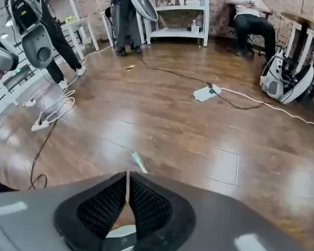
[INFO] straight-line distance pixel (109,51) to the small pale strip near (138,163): 197.7 centimetres.
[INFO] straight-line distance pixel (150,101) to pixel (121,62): 88.0 centimetres.
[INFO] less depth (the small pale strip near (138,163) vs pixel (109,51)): The small pale strip near (138,163).
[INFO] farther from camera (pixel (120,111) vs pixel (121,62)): Pixel (121,62).
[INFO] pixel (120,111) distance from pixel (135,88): 26.9 centimetres.
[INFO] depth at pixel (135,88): 87.6 centimetres.
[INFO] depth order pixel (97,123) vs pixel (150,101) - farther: Pixel (150,101).
